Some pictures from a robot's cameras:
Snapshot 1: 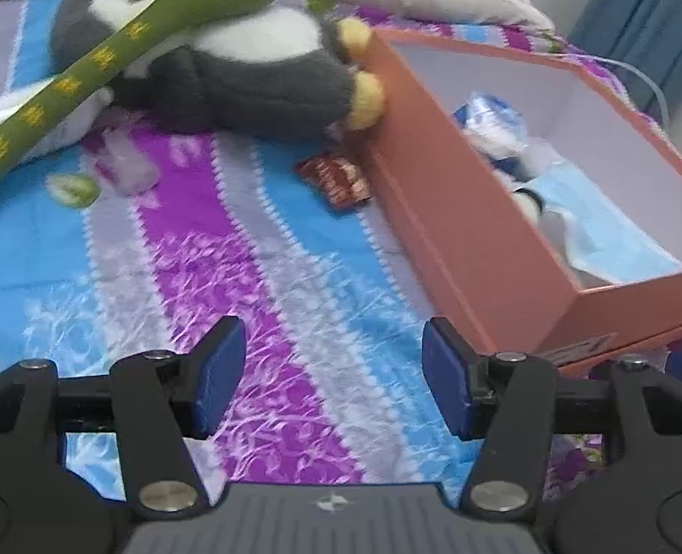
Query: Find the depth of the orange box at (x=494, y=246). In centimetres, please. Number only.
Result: 37.3
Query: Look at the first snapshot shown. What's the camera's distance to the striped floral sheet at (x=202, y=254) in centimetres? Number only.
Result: 39.7
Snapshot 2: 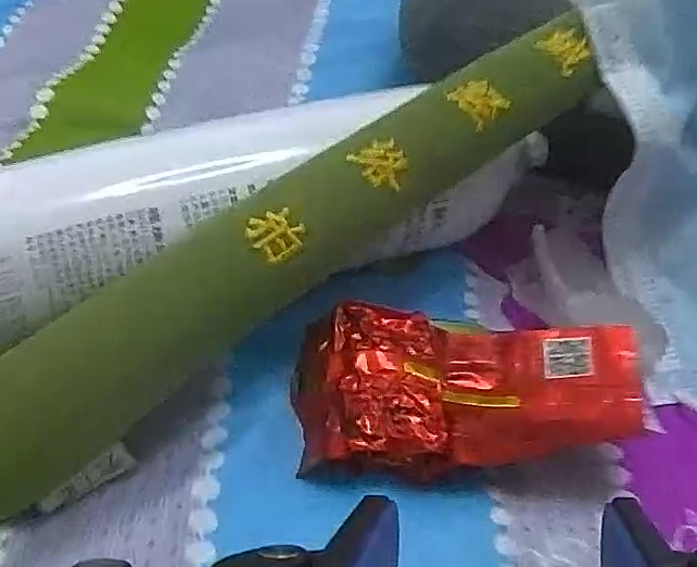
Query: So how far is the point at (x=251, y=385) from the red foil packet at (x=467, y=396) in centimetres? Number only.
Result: 6.4
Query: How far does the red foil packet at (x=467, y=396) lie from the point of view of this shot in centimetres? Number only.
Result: 23.4
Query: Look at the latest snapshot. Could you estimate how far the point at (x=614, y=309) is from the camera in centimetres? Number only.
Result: 26.0
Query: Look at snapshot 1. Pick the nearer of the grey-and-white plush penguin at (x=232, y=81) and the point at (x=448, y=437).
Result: point at (x=448, y=437)
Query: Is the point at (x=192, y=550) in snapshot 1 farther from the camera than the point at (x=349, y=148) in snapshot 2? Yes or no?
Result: No
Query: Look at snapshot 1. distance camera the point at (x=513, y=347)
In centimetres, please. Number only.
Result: 36.1
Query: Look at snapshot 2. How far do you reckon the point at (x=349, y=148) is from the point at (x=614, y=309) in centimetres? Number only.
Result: 10.4
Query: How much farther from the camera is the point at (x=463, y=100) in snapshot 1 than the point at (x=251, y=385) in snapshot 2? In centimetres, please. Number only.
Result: 36.6
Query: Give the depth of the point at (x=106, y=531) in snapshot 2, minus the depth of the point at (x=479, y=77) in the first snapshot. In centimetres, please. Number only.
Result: -38.6
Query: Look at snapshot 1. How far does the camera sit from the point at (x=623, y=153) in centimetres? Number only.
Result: 58.6
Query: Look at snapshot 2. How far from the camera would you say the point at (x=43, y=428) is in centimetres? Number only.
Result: 19.9
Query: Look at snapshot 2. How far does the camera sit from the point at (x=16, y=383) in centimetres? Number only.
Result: 20.1
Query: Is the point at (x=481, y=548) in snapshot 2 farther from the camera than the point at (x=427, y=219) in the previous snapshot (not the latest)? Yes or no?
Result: No
